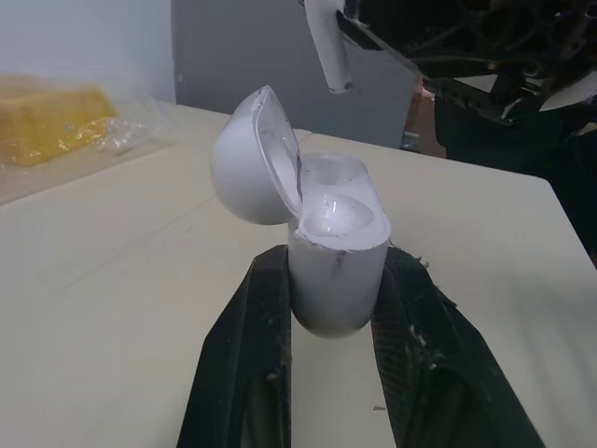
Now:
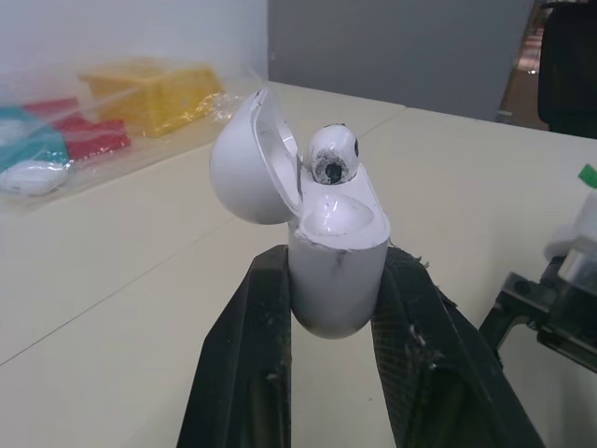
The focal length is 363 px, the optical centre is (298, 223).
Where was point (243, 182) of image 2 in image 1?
moved
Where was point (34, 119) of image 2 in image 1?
out of view
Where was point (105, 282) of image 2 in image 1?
out of view
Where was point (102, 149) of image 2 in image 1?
out of view
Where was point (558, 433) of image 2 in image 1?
out of view
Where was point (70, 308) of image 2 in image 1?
out of view
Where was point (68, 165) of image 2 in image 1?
out of view
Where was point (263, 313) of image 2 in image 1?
on the gripper
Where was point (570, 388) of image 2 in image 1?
hidden
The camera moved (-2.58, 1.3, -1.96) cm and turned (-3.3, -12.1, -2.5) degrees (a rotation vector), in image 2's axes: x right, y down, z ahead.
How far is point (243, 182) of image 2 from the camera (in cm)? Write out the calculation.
Match in image 1: it moved, so can't triangulate
Depth by eye ~ 6.6 cm
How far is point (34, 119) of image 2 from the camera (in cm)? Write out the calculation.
Match in image 1: out of view, so can't triangulate
Depth by eye ~ 38.7 cm
